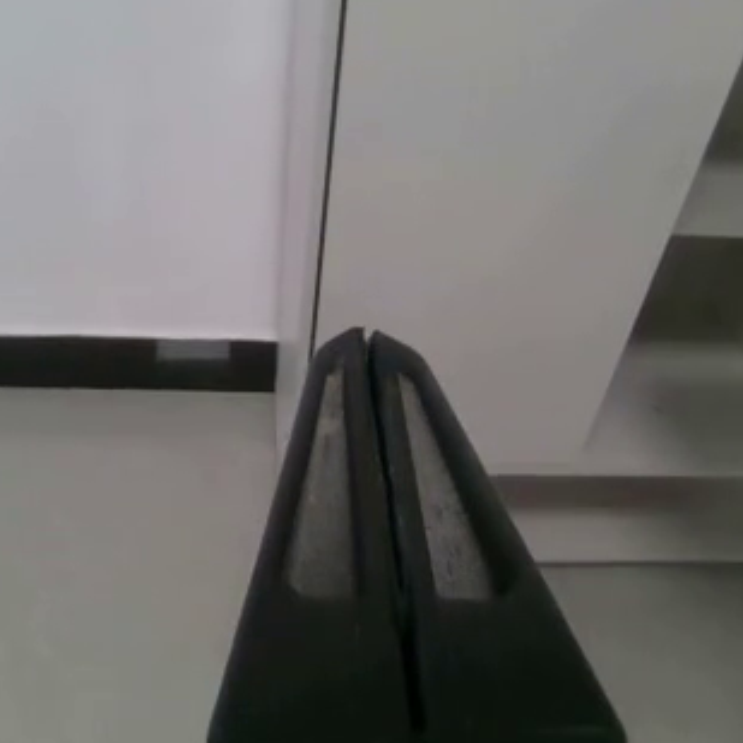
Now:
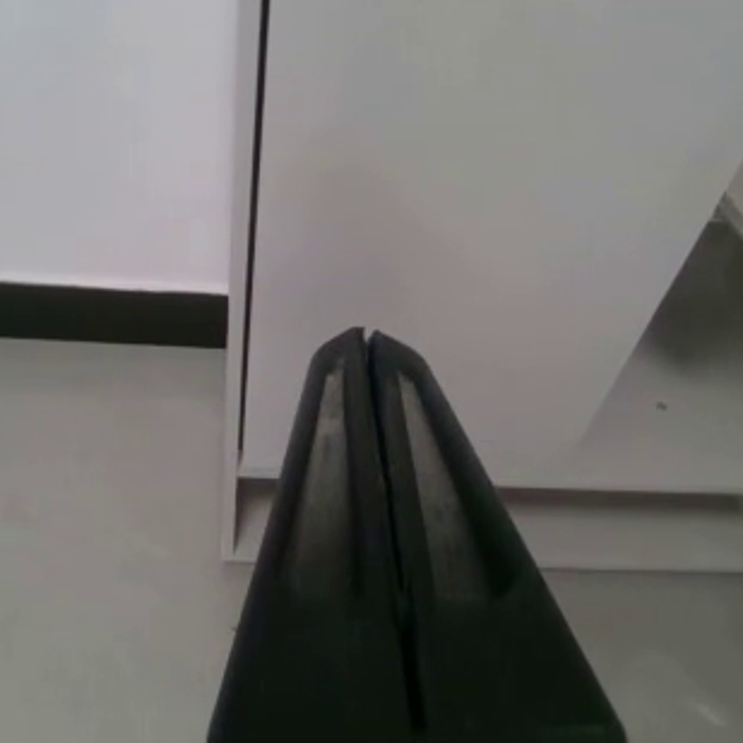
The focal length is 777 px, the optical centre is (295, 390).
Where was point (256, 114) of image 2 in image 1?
[332, 153]
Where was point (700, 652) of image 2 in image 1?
[715, 630]
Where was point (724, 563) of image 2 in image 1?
[729, 554]
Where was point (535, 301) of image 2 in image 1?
[546, 300]
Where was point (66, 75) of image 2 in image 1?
[144, 155]
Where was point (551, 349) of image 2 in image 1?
[562, 342]
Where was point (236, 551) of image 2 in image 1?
hidden
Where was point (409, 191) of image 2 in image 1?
[446, 210]
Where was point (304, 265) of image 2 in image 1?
[364, 274]
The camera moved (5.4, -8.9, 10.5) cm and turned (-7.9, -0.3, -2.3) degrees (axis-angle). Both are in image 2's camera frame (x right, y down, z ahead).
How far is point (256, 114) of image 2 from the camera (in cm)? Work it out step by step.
Match in image 1: (332, 153)
Lens distortion: small
Without the rotation = (332, 153) rotated by (7.9, 0.3, 2.3) degrees = (350, 32)
Shift in x = 350 − 256 = 94 px
Pixels from centre = 350 − 295 = 55 px
Depth = (focal length × move right − pixels from centre × move ahead) / shift = (777 × 5.4 − 55 × 10.5) / 94 = (4195.8 − 577.5) / 94 = 3618.3 / 94 = 38.5 cm
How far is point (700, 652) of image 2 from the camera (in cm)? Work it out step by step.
Match in image 1: (715, 630)
Lens distortion: too large to triangulate
Depth ≈ 70.6 cm
